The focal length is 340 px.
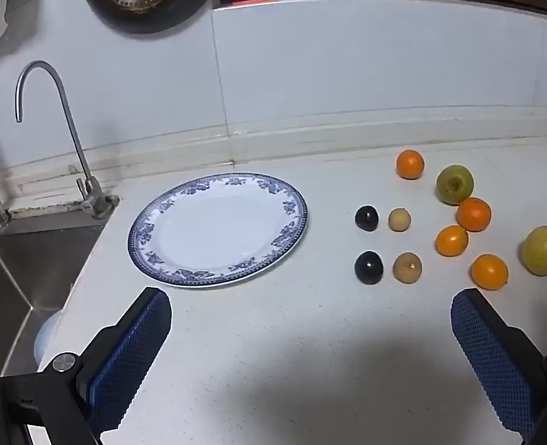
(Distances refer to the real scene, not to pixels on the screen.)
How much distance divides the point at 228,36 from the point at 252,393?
1.484 ft

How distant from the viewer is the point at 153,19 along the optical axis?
399mm

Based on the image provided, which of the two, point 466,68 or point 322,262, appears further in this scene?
point 466,68

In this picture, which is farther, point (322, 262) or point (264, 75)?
point (264, 75)

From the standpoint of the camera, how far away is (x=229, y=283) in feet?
1.101

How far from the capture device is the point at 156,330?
9.7cm

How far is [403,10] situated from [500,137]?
30.4 cm

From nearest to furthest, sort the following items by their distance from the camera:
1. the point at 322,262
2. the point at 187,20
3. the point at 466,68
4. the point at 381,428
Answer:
the point at 381,428 < the point at 322,262 < the point at 187,20 < the point at 466,68

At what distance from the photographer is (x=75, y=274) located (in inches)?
20.89

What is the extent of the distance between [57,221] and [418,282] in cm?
55.4

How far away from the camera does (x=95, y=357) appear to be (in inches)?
2.84

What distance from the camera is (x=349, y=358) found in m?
0.249

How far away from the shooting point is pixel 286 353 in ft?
0.858

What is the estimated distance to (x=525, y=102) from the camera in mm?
493

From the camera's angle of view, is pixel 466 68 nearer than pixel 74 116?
Yes

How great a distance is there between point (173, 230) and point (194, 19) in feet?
0.992

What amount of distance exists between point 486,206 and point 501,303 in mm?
123

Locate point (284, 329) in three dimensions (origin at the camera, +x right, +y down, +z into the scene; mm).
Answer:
(8, 92, 283)

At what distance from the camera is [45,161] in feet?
1.796

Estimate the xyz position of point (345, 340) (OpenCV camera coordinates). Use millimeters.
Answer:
(57, 97, 263)

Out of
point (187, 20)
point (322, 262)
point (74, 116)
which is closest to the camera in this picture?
point (322, 262)

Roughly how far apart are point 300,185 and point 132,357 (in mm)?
406

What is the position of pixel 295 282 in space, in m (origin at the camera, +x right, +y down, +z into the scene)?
(0.021, 0.058, 0.325)
